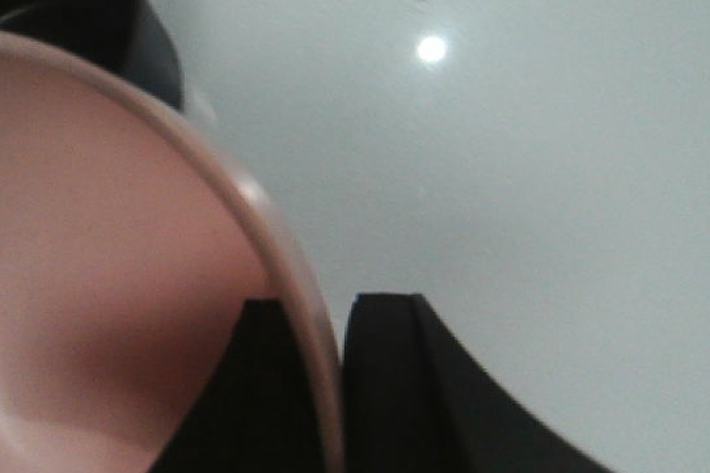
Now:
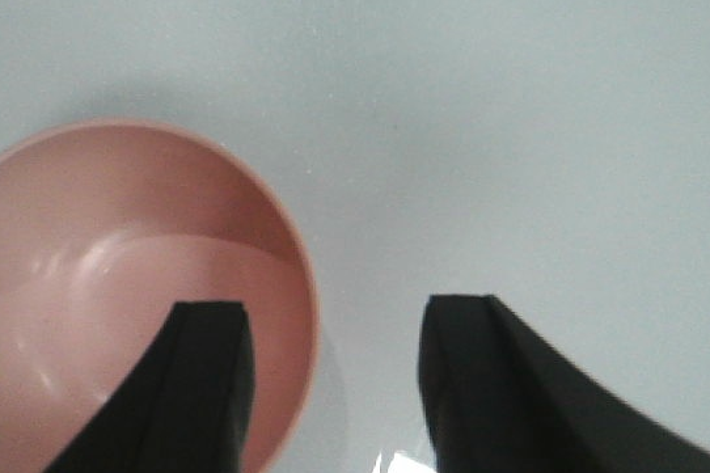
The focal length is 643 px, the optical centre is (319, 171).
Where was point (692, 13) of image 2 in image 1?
out of view
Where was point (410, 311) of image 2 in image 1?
out of view
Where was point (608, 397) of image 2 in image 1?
on the gripper
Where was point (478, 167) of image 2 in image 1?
out of view
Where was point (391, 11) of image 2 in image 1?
[704, 255]
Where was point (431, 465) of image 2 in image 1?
out of view
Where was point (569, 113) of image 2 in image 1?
out of view
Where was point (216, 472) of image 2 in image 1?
on the gripper
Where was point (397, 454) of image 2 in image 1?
out of view
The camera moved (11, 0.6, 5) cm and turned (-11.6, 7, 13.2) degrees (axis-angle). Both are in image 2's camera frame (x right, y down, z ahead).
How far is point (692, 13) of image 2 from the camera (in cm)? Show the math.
In image 1: out of view, so can't triangulate
Depth by eye ≈ 27.0 cm
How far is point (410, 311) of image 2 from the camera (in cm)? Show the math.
In image 1: out of view, so can't triangulate
Depth by eye ≈ 26.1 cm
